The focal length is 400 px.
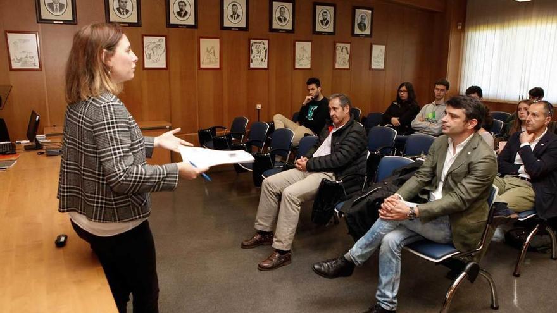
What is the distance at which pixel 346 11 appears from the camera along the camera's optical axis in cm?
757

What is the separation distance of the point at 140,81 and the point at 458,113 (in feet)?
16.5

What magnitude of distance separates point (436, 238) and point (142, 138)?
1.90 metres

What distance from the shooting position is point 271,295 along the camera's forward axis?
113 inches

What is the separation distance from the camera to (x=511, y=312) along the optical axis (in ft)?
8.71

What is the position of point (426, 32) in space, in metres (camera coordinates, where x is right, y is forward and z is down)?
(3.19, 8.59, -2.67)

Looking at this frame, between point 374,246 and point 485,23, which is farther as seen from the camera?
point 485,23

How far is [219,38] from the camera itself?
21.7ft

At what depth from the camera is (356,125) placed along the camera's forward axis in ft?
11.9

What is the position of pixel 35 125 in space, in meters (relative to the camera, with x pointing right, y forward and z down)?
(-2.49, 4.08, -0.32)

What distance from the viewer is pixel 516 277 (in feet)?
10.2

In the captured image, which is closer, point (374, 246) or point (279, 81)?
point (374, 246)

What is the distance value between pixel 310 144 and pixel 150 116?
3.22m

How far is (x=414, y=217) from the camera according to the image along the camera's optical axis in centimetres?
249

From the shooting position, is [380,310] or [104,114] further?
[380,310]

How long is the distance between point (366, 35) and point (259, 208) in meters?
5.45

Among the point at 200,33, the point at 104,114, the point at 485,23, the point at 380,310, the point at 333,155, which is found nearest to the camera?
the point at 104,114

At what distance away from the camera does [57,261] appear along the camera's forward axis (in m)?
1.74

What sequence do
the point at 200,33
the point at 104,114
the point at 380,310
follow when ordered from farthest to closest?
the point at 200,33
the point at 380,310
the point at 104,114

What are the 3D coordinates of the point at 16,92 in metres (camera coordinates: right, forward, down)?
(-3.64, 5.55, -0.90)

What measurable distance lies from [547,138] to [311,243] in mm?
2190

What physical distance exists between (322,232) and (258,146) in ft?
6.81

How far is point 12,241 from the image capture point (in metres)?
1.92
